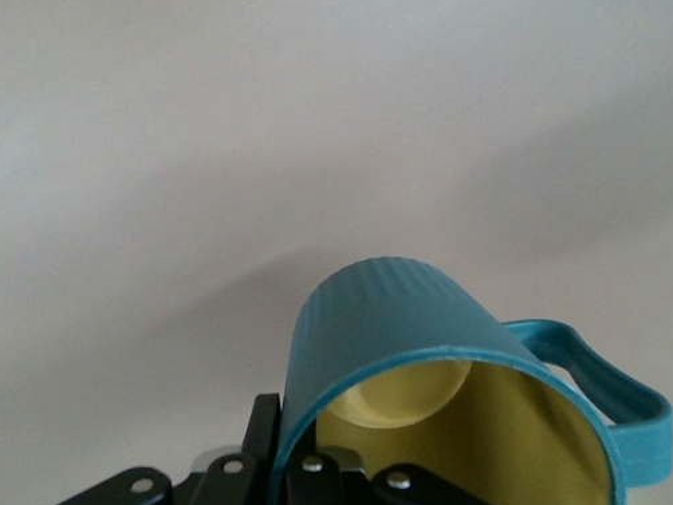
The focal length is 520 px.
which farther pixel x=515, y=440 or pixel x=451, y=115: pixel x=451, y=115
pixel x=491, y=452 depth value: 0.186 m
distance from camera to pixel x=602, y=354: 0.376 m
